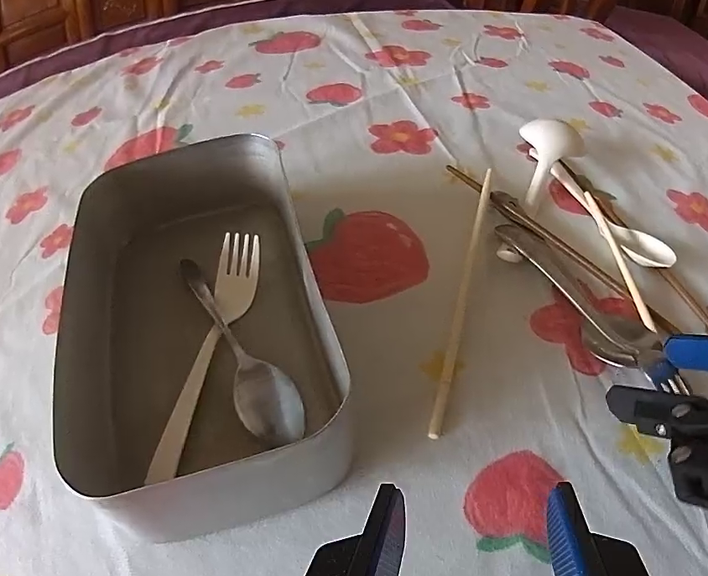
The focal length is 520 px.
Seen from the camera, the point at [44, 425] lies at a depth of 23 cm.
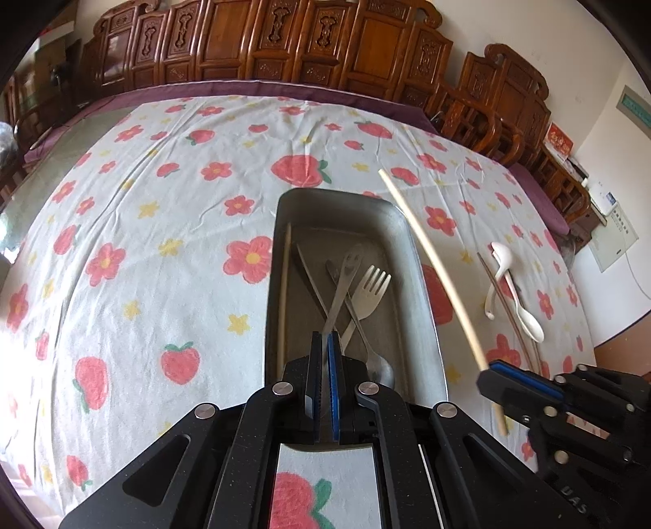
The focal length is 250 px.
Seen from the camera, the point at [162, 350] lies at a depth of 17 cm.
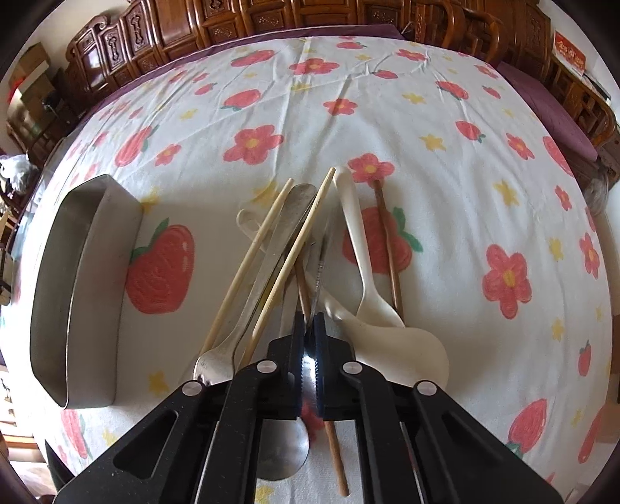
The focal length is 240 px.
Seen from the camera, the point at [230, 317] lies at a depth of 14 cm.
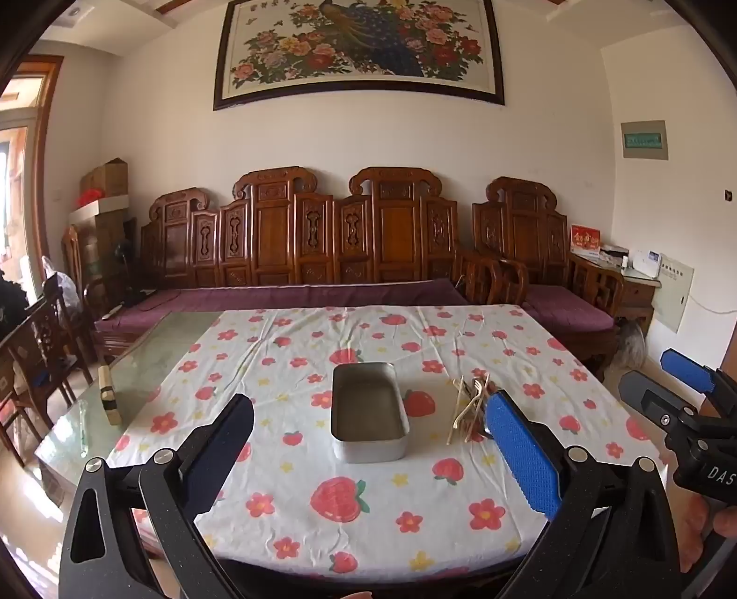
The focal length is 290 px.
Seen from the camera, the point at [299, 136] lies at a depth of 145 cm.
